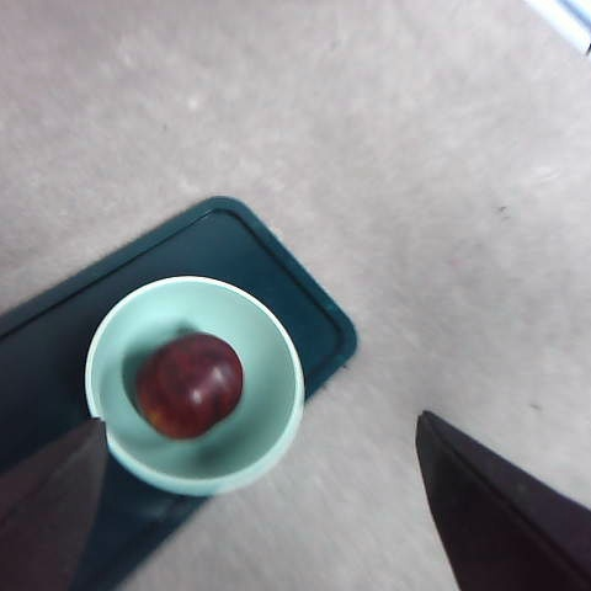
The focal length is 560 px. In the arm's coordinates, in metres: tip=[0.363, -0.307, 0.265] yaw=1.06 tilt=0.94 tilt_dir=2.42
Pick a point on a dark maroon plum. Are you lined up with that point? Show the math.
Dark maroon plum: pixel (190, 382)
Going straight down, the gripper lands at: (153, 562)
Gap right in the picture ≈ 0.005 m
Gap up in the picture ≈ 0.084 m
Picture right, in the arm's axes = (cos(yaw), sin(yaw)) = (cos(1.06), sin(1.06)) = (0.489, 0.872)
Picture up, in the arm's axes = (-sin(yaw), cos(yaw)) = (-0.872, 0.489)
Move = gap right × picture right + gap up × picture up = 0.005 × (0.489, 0.872) + 0.084 × (-0.872, 0.489) = (-0.071, 0.045) m
Goal = tip + move = (0.363, -0.307) + (-0.071, 0.045) = (0.292, -0.262) m
Length of the move = √((-0.071)² + 0.045²) = 0.084 m
Lined up (within 0.02 m)? 0.084 ≥ 0.02, so no
